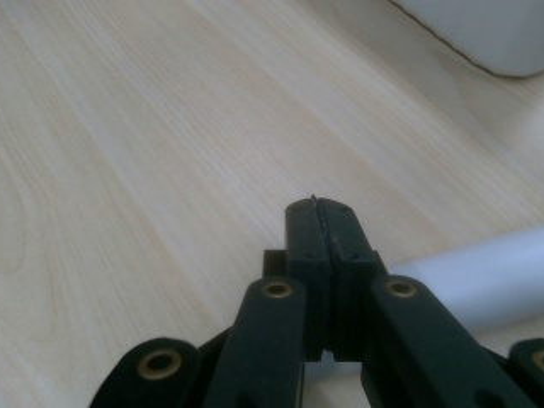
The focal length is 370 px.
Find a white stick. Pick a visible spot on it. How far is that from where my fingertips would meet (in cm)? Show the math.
Where the fingertips would meet: pixel (310, 225), depth ≈ 11.2 cm
White stick: pixel (534, 262), depth ≈ 11.6 cm
Ahead = object depth - fingertip depth = 11.6 - 11.2 = 0.4 cm
Right of the fingertips ≈ 7.1 cm
Down from the fingertips ≈ 1.2 cm
Distance = √(ahead² + right² + down²) = √(0.4² + 7.1² + 1.2²) = 7.2 cm
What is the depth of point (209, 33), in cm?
18.6
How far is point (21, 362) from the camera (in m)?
0.118
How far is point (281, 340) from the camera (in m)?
0.058
